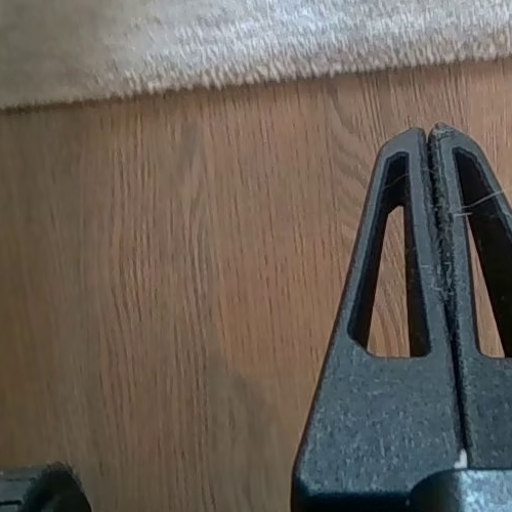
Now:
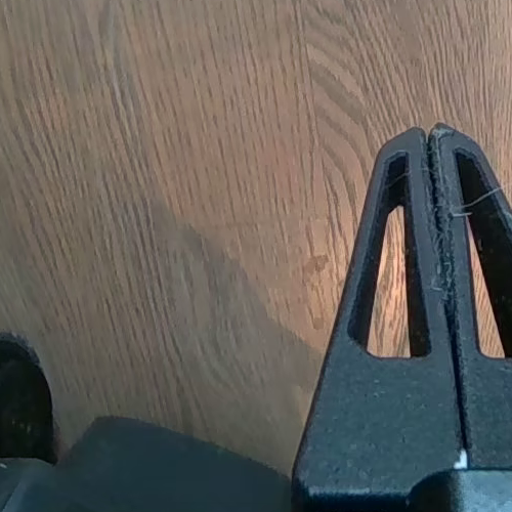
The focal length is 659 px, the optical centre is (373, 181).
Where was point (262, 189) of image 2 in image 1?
[300, 341]
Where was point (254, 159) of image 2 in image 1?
[295, 314]
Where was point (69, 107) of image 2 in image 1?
[158, 270]
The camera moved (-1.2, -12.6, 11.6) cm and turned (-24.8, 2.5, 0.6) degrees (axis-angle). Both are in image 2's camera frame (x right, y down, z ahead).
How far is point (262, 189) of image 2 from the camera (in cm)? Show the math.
Same point in image 1: (300, 341)
Lens distortion: small
Without the rotation = (300, 341) rotated by (24.8, -2.5, -0.6) degrees = (271, 52)
Disparity in y = 52 - 189 = -137 px
Pixels from centre = 52 - 181 = -129 px
Depth = (focal length × move down - pixels from centre × move ahead) / disparity = (659 × (-12.6) - (-129) × 11.6) / (-137) = (-8303.4 - (-1496.4)) / (-137) = -6807 / (-137) = 49.7 cm
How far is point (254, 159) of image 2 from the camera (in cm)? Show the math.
Same point in image 1: (295, 314)
Lens distortion: small
Without the rotation = (295, 314) rotated by (24.8, -2.5, -0.6) degrees = (264, 25)
Disparity in y = 25 - 159 = -134 px
Pixels from centre = 25 - 181 = -156 px
Depth = (focal length × move down - pixels from centre × move ahead) / disparity = (659 × (-12.6) - (-156) × 11.6) / (-134) = (-8303.4 - (-1809.6)) / (-134) = -6493.8 / (-134) = 48.5 cm
